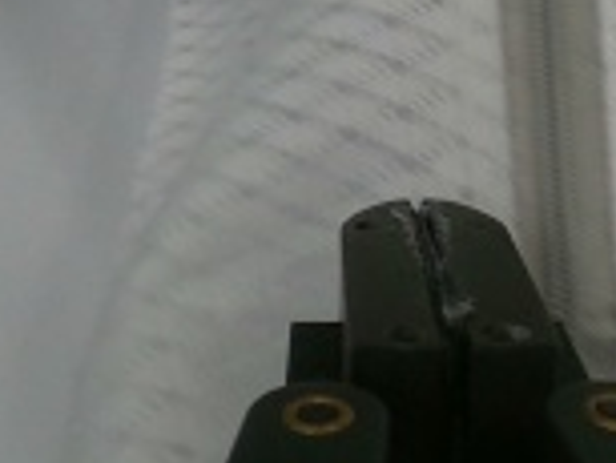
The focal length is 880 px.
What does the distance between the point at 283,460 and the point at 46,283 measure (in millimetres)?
113

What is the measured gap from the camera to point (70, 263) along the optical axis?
170 millimetres

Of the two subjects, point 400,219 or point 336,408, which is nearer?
point 336,408

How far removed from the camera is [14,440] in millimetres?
161

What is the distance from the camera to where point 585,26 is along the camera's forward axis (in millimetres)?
137

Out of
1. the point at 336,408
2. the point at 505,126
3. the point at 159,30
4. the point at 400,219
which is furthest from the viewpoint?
the point at 159,30

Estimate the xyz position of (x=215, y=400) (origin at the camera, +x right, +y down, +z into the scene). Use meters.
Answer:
(-0.014, 0.027, 0.139)

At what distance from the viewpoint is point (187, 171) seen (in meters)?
0.162

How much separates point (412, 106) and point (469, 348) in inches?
2.66

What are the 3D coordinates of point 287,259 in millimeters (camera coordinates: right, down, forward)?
(-3, 5, 142)

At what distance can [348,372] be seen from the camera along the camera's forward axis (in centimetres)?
8.3

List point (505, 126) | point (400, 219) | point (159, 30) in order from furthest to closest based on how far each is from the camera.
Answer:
point (159, 30) → point (505, 126) → point (400, 219)

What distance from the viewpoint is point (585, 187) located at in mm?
125

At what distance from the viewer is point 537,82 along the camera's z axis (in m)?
0.135

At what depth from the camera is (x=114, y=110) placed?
181 mm

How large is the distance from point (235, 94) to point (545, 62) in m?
0.057

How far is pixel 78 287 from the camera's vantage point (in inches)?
6.60

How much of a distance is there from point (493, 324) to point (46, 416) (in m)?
0.104

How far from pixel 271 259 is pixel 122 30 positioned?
0.073 m

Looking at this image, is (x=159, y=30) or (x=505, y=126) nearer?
(x=505, y=126)

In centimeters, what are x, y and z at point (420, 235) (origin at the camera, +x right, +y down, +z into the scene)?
(1.4, 0.1, 10.8)

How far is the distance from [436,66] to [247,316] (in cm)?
5.0

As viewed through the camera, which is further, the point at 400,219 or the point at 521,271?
the point at 400,219
